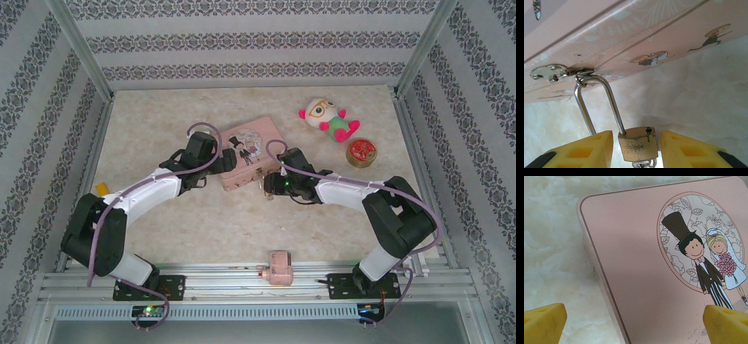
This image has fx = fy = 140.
- How far am I from the pink rectangular wedding-print tin at x=629, y=264, measured at the fingertips?
- 0.041 meters.
